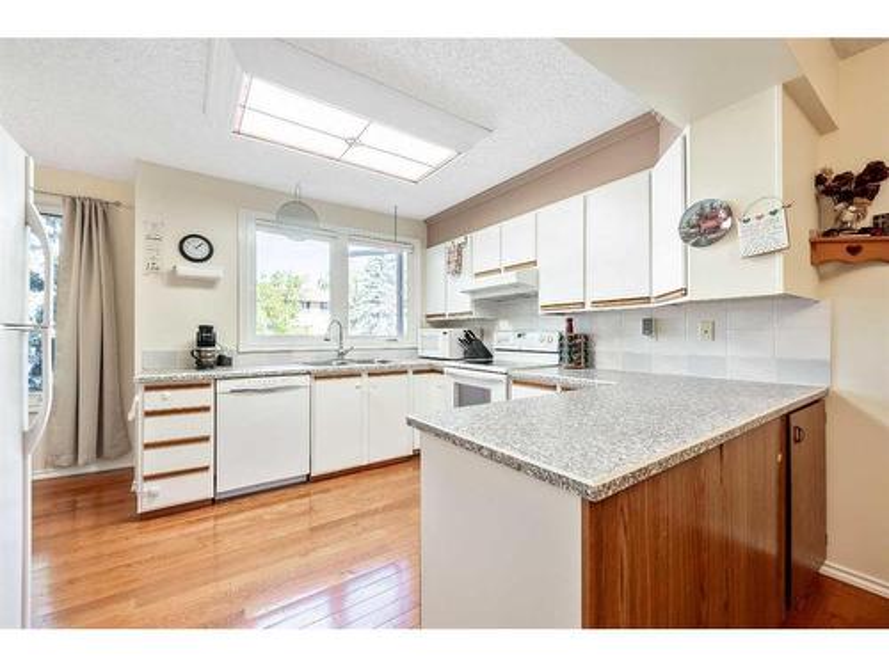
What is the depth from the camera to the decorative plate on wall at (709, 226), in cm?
159.2
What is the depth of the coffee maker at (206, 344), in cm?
273.0
